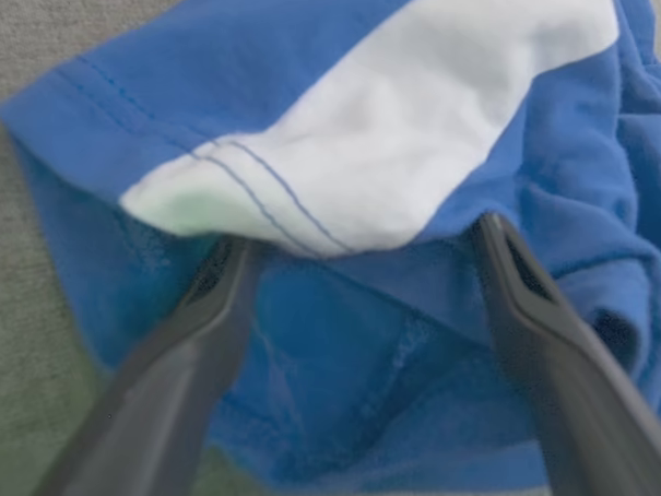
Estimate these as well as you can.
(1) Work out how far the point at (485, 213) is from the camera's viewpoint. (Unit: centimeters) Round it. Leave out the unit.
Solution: 10
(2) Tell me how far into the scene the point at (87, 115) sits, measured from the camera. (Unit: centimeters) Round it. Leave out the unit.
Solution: 10
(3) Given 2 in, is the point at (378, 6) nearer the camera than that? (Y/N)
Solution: N
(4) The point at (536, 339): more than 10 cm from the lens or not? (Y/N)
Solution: N
